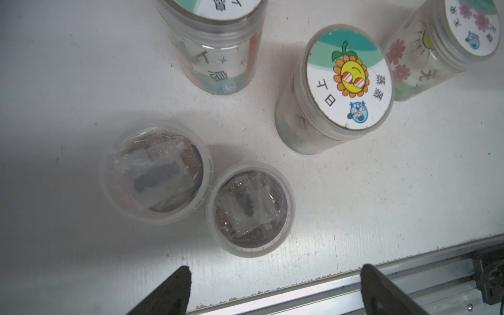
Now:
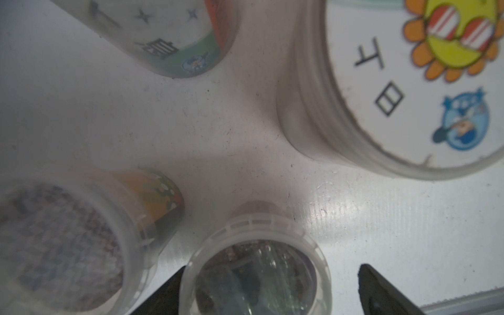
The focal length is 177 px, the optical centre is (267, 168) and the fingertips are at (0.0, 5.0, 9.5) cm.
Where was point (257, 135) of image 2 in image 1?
[262, 134]
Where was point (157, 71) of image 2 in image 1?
[204, 89]
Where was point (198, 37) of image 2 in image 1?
[238, 73]
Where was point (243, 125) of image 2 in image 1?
[254, 127]
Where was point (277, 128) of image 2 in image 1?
[274, 130]
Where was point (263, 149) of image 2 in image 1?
[265, 143]
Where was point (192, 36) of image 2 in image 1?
[236, 72]
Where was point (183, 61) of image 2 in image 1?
[226, 84]
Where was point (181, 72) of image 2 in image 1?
[221, 90]
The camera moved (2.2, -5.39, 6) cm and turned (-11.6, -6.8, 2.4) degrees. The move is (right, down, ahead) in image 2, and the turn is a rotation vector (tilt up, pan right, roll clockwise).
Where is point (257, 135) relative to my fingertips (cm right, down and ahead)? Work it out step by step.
Same point in image 1: (262, 134)
Lens distortion: small
Corrected for the turn = (262, 134) rotated by (11.6, 6.8, -2.4) degrees = (281, 94)
Disparity in y = 94 - 135 = -41 px
Pixels from centre = 94 - 168 = -74 px
Depth = (focal length × move down - pixels from centre × move ahead) / disparity = (177 × (-5.39) - (-74) × 6) / (-41) = (-954.03 - (-444)) / (-41) = -510.03 / (-41) = 12.4 cm
Right of the camera = (x - centre x) × depth / focal length = (257 - 267) × 12.4 / 177 = -0.7 cm
Down from the camera = (y - centre y) × depth / focal length = (135 - 168) × 12.4 / 177 = -2.3 cm
Offset = (right, down, depth) - fingertips = (-0.7, -2.3, 12.4) - (0.0, 5.0, 9.5) = (-0.7, -7.3, 2.9) cm
If I closed now, would that point be between the fingertips? no
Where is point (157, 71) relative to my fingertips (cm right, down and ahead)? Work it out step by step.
Same point in image 1: (204, 89)
Lens distortion: small
Corrected for the turn = (204, 89) rotated by (11.6, 6.8, -2.4) degrees = (217, 48)
Disparity in x = 217 - 157 = 60 px
Pixels from centre = 217 - 267 = -50 px
Depth = (focal length × move right - pixels from centre × move ahead) / disparity = (177 × 2.2 - (-50) × 6) / 60 = (389.4 - (-300)) / 60 = 689.4 / 60 = 11.5 cm
Right of the camera ≈ -7.2 cm
Down from the camera ≈ -6.0 cm
Offset = (right, down, depth) - fingertips = (-7.2, -6.0, 11.5) - (0.0, 5.0, 9.5) = (-7.2, -11.0, 2.0) cm
If I closed now, would that point be between the fingertips? no
